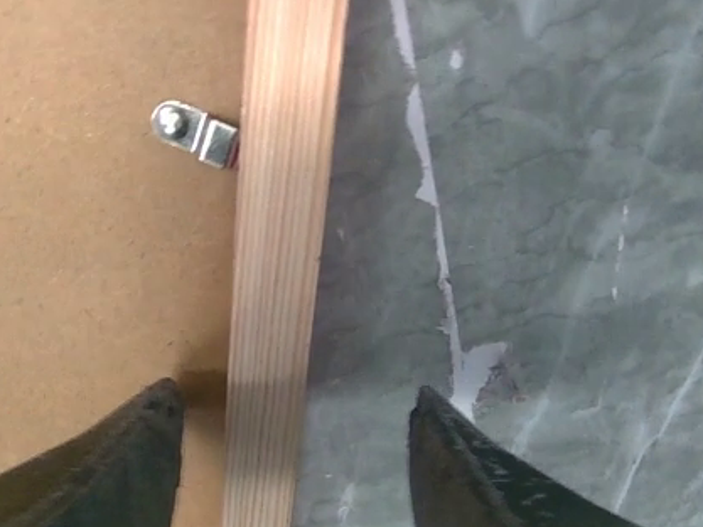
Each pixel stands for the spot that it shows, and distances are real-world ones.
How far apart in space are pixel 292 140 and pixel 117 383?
0.219ft

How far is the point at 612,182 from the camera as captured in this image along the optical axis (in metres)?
0.145

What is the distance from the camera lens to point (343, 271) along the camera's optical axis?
0.498 ft

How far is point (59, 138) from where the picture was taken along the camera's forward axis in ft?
0.427

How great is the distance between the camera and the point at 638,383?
0.162 metres

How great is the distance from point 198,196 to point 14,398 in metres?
0.063

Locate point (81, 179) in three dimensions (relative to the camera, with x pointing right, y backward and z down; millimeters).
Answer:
(-50, -133, -15)

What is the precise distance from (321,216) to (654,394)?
0.090 metres

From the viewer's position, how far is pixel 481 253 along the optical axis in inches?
5.92

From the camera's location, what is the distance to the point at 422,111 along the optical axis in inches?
5.49

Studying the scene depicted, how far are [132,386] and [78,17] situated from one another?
0.072 m

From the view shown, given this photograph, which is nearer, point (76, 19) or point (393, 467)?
point (76, 19)

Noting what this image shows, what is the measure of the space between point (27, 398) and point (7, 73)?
0.222 ft

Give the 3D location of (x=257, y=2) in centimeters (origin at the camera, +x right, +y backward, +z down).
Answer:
(-1.5, -11.4, -4.0)

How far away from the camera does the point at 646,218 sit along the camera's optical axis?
14.8 cm

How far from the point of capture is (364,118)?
14.0 centimetres

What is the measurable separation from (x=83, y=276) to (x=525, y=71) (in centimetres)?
9.2

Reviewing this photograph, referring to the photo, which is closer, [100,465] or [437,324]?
[100,465]

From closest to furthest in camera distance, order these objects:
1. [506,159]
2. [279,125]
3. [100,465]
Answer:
[100,465] → [279,125] → [506,159]

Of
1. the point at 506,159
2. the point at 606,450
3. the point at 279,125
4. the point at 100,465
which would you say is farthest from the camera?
the point at 606,450

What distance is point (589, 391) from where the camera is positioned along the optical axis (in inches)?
6.41

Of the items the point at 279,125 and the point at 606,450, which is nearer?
the point at 279,125

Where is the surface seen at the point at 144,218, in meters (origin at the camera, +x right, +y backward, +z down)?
(-0.039, -0.136, -0.008)
